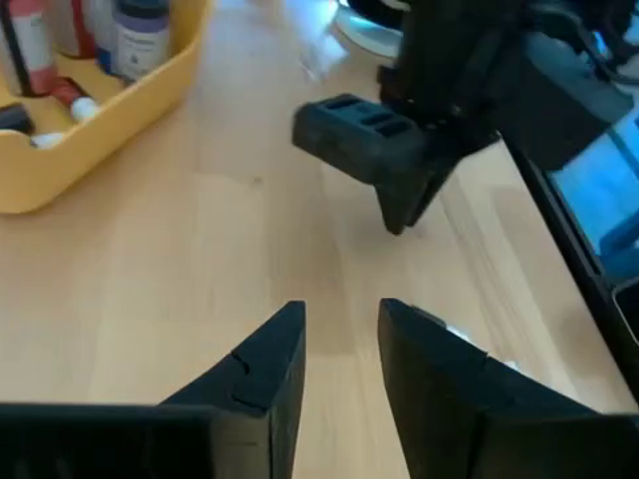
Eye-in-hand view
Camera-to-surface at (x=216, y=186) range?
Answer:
About 286mm.
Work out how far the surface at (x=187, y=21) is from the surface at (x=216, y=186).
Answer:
About 115mm.
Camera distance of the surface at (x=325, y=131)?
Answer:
About 192mm.
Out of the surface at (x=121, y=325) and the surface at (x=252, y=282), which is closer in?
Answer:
The surface at (x=121, y=325).
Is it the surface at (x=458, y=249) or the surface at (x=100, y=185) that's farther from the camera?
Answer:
The surface at (x=458, y=249).
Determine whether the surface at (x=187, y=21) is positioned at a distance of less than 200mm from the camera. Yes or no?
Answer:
No.
